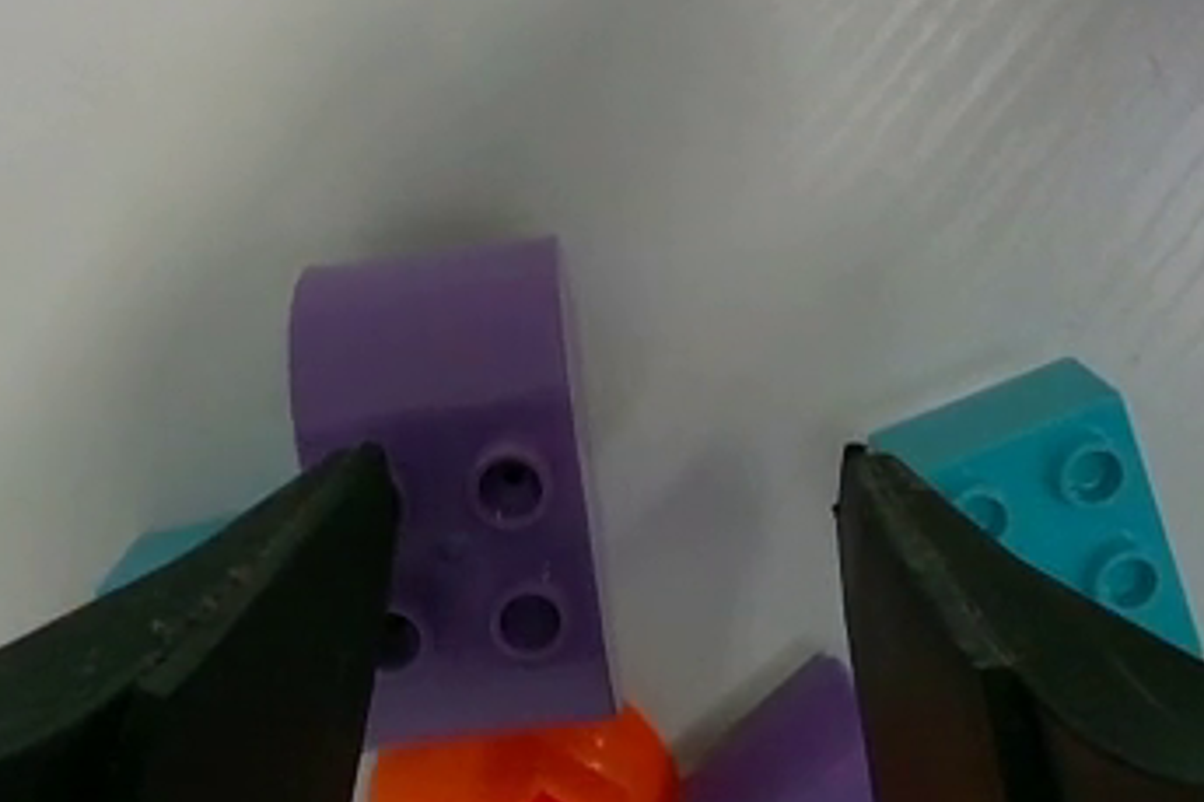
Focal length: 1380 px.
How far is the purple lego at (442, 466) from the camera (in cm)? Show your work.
Real span ~ 5.8 cm
Endpoints: (417, 258), (475, 734)
Span in pixels = sqrt((475 - 417)**2 + (734 - 258)**2) = 480 px
Distance = focal length * real span / span in pixels = 1380 * 5.8 / 480 = 16.7 cm
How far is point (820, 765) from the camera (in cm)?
18.6
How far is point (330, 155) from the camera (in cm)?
18.2
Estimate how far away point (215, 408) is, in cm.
18.9
